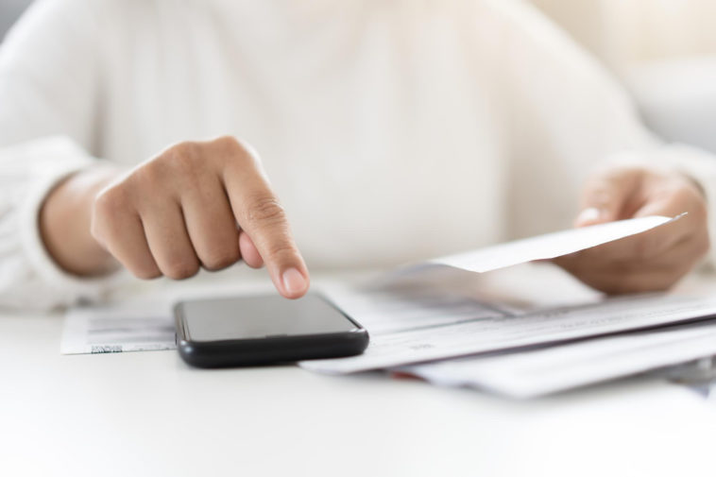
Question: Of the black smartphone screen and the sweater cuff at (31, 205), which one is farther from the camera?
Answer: sweater cuff

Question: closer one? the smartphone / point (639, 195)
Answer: smartphone

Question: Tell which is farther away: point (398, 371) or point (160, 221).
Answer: point (160, 221)

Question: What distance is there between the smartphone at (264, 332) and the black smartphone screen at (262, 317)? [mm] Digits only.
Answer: 29

